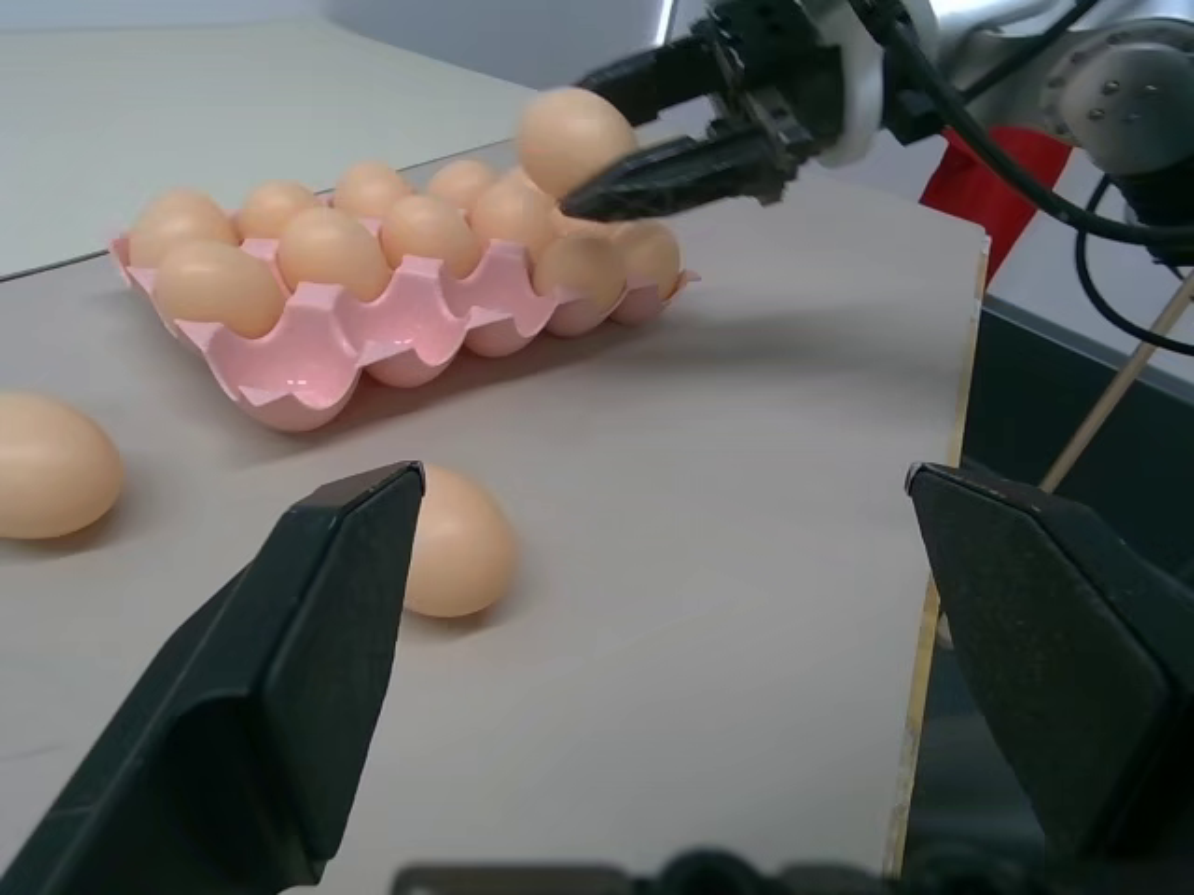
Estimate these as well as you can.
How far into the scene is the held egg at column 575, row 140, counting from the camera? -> The depth is 270 mm.
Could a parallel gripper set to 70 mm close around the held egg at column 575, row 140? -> Yep.
